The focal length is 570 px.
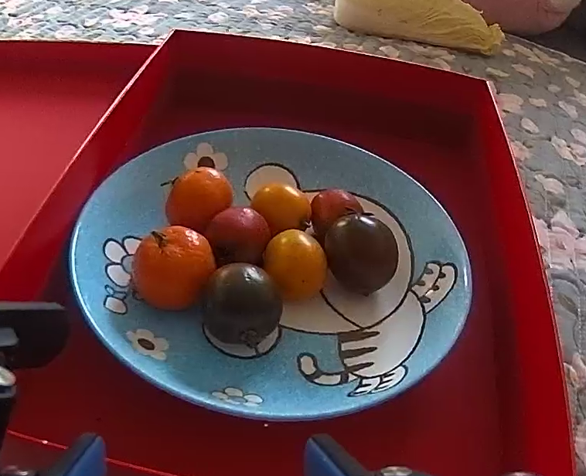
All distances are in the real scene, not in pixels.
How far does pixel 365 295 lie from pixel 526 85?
16.40 inches

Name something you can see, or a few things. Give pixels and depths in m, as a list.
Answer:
- tangerines (174,267): 0.263 m

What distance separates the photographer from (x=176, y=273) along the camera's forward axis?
263 mm

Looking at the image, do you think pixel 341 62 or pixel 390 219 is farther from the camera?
pixel 341 62

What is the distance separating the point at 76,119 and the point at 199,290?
0.224 meters

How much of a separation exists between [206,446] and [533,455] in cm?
13.7

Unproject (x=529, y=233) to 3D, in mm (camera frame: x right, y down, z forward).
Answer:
(118, -5, 269)

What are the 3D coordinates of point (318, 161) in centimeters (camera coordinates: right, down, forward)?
(1.7, -4.8, 35.9)

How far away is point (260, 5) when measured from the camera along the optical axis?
0.678m

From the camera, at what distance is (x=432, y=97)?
1.328ft

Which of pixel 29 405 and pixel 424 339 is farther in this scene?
pixel 424 339

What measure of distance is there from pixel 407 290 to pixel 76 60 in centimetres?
35.1

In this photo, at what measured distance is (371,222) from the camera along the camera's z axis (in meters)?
0.291

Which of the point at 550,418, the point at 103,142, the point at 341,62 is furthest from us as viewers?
the point at 341,62

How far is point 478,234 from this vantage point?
1.138 feet

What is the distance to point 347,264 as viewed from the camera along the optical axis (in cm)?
28.5

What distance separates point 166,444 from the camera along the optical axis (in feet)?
0.731

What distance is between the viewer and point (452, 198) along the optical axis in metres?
0.376
